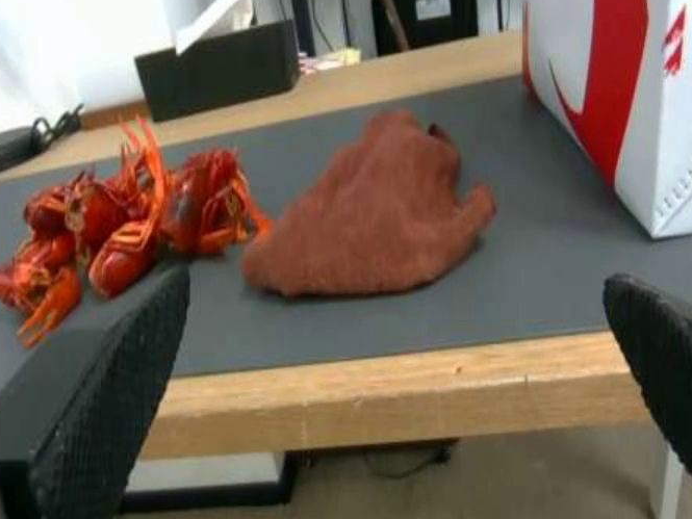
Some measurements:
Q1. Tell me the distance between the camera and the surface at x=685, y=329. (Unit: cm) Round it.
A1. 9

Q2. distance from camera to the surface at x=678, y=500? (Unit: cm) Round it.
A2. 102

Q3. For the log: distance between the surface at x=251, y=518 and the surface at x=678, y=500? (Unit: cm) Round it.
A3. 93

